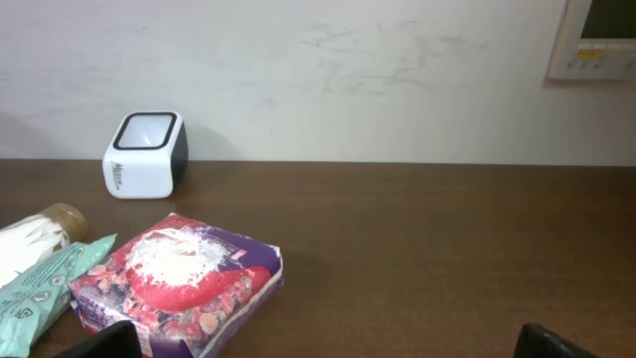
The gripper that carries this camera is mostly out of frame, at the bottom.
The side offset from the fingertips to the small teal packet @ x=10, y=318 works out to twenty-four centimetres left.
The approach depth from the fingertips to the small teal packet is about fourteen centimetres.
